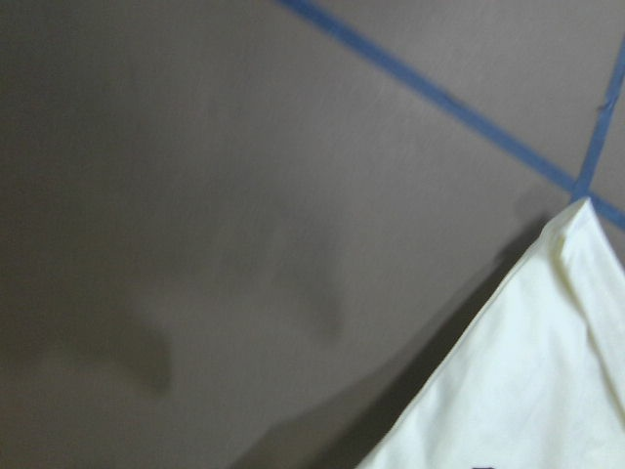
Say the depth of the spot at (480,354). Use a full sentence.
The depth at the spot at (480,354) is 8.8 in.
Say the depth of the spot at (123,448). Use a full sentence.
The depth at the spot at (123,448) is 7.0 in.
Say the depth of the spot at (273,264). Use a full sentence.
The depth at the spot at (273,264) is 7.9 in.
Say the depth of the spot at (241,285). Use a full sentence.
The depth at the spot at (241,285) is 7.7 in.
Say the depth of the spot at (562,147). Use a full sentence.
The depth at the spot at (562,147) is 10.0 in.
